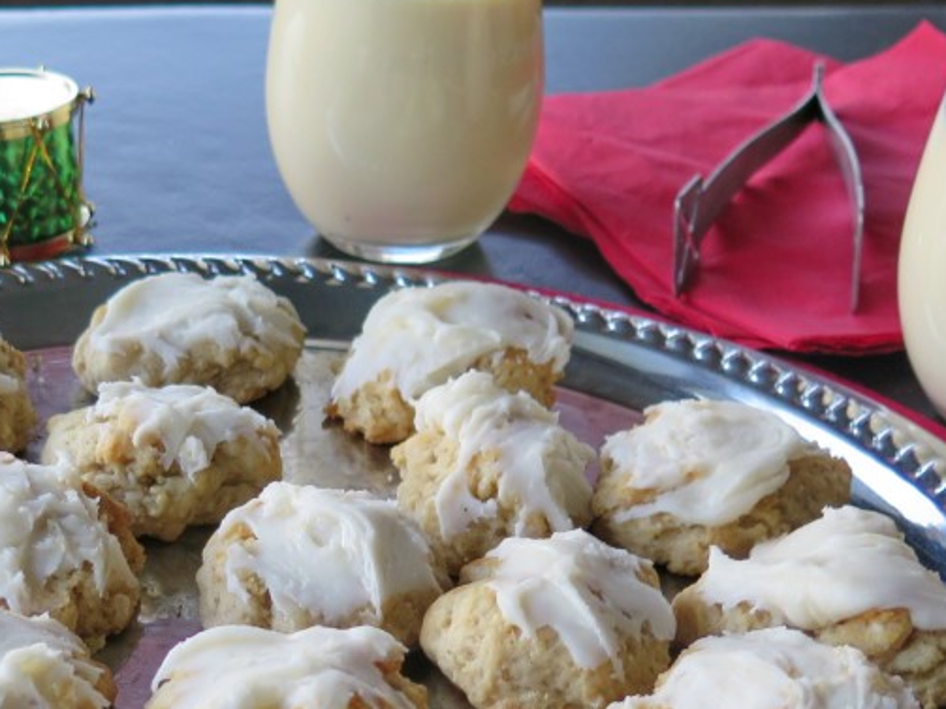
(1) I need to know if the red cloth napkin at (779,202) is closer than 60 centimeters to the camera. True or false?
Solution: False
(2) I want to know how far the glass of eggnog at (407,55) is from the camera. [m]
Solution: Approximately 0.800 meters.
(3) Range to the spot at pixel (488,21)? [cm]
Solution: 79.6 centimeters or so.
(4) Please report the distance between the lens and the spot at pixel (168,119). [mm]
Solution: About 956 millimeters.
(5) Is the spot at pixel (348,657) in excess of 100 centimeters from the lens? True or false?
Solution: False
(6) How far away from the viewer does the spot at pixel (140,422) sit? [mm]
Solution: 698 millimeters.
